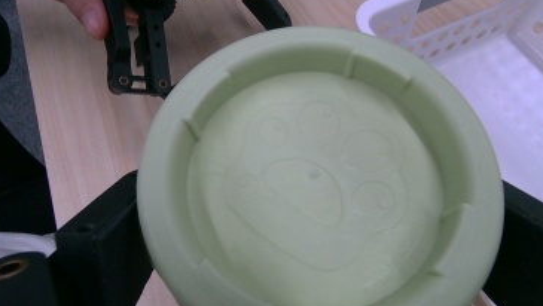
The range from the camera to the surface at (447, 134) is 7.0 cm.
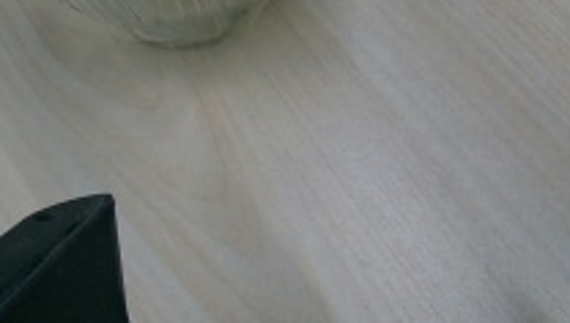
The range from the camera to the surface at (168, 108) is 14.9 cm.
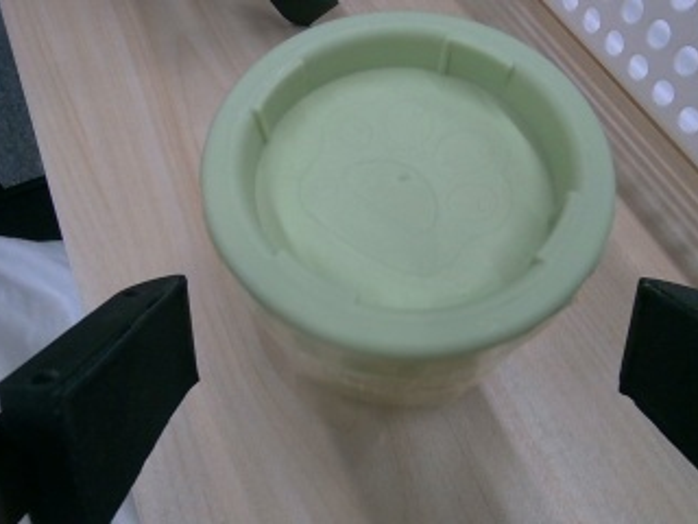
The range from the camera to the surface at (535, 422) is 14.0 cm.
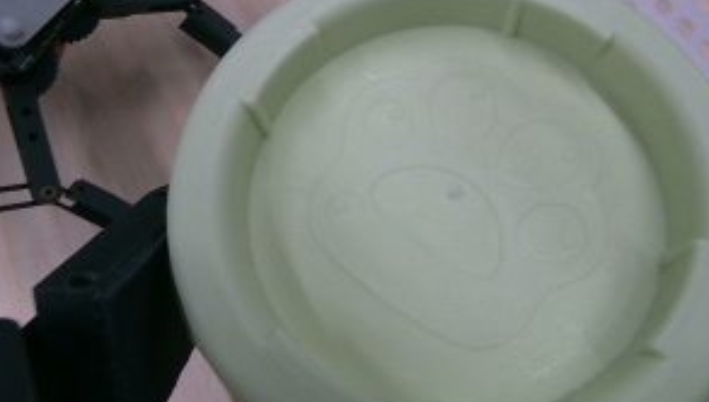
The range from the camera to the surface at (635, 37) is 7.0 cm.
